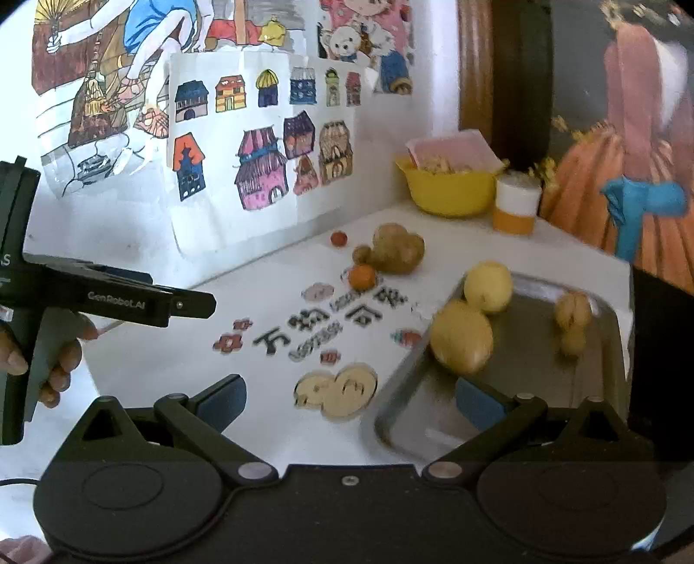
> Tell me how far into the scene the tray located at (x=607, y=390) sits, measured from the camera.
~0.218 m.
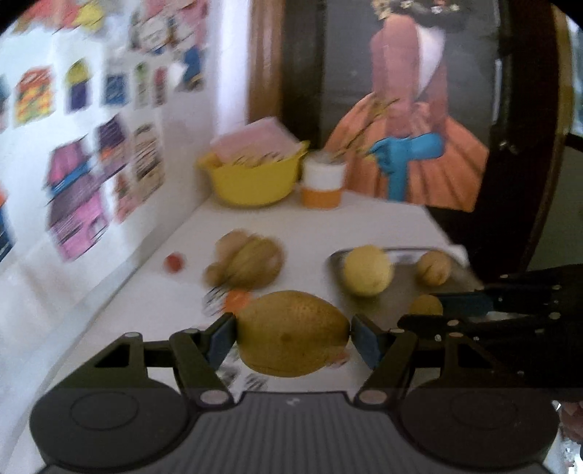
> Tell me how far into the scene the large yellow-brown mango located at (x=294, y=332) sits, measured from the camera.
~0.132 m.
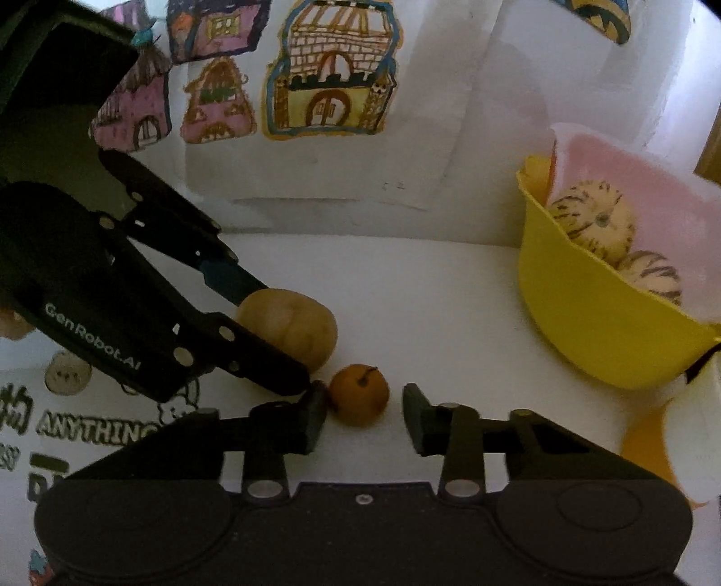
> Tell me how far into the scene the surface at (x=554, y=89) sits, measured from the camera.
~0.191 m.
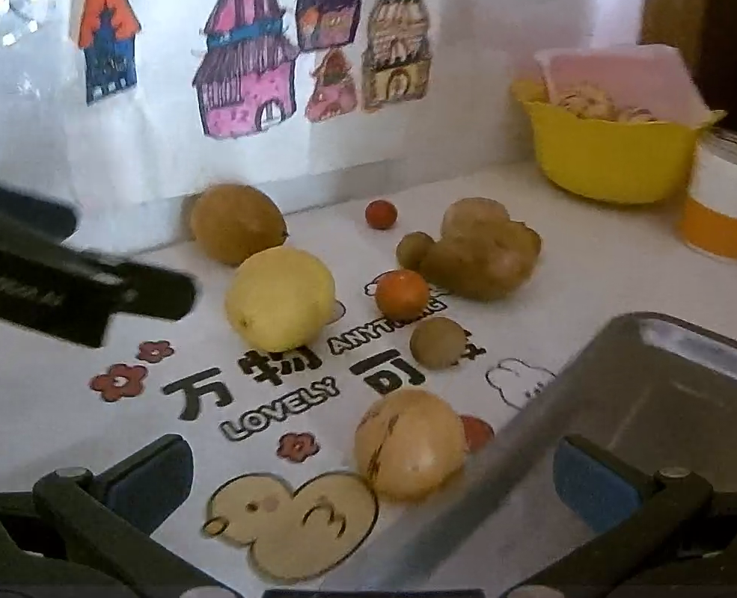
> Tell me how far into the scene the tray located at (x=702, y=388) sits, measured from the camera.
~0.285 m.
